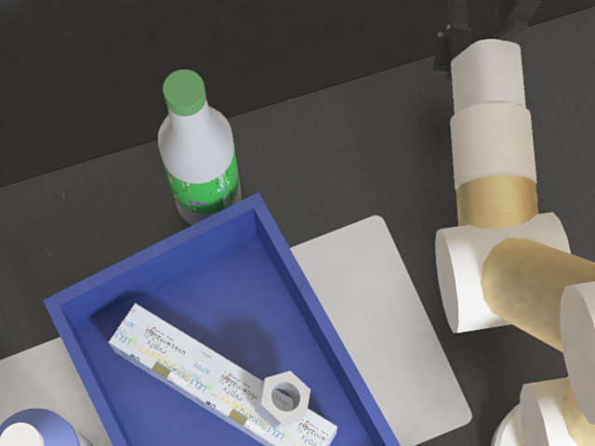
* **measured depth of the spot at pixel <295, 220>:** 107.8 cm
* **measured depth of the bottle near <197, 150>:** 92.6 cm
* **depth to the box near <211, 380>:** 98.7 cm
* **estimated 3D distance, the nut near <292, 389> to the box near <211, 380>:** 6.9 cm
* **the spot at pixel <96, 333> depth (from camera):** 104.2 cm
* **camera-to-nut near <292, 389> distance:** 97.3 cm
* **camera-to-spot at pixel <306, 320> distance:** 103.1 cm
